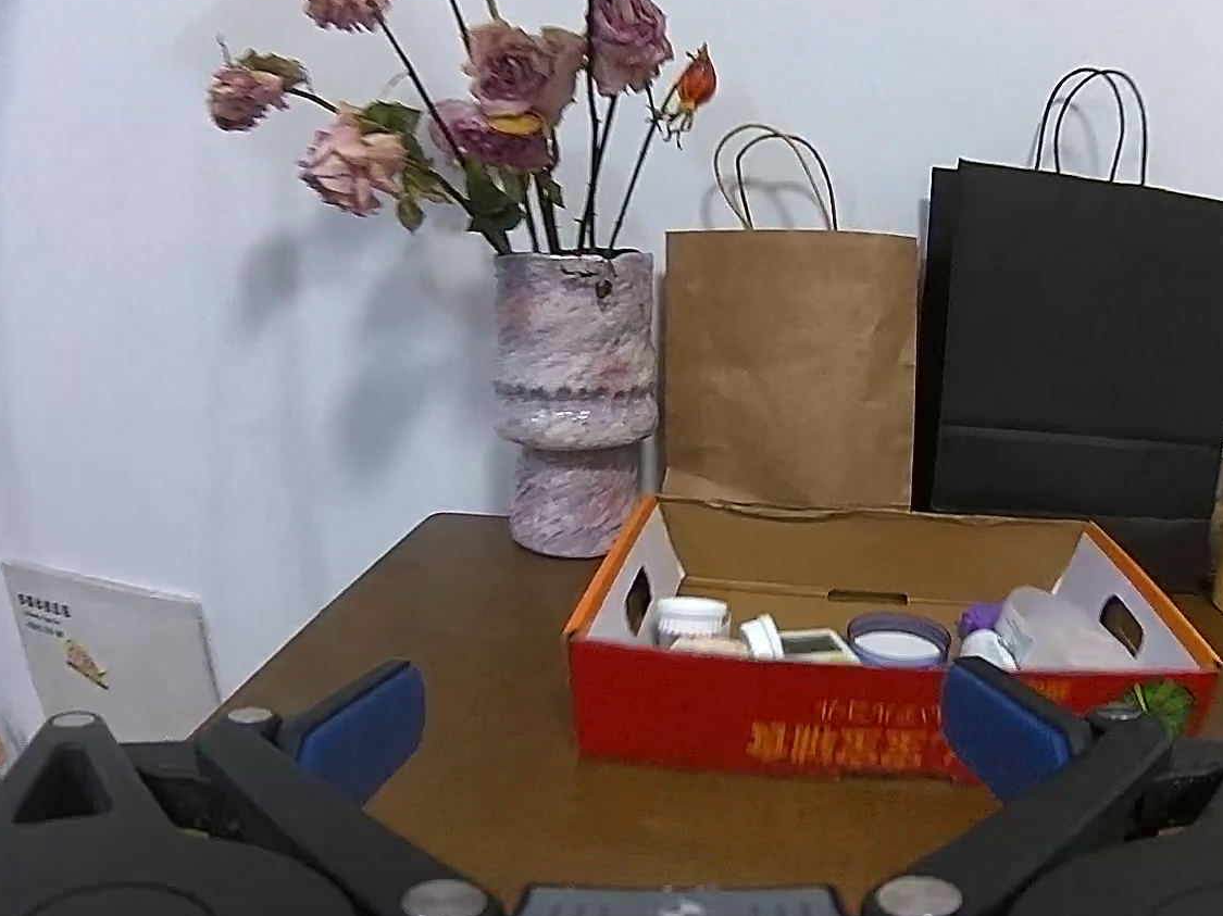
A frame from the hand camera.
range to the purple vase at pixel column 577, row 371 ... 58.8 centimeters
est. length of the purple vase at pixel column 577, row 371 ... 23.6 centimeters
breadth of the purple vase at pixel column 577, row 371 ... 12.3 centimeters
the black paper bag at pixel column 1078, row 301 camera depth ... 55.2 centimeters
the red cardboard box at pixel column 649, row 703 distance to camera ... 37.2 centimeters
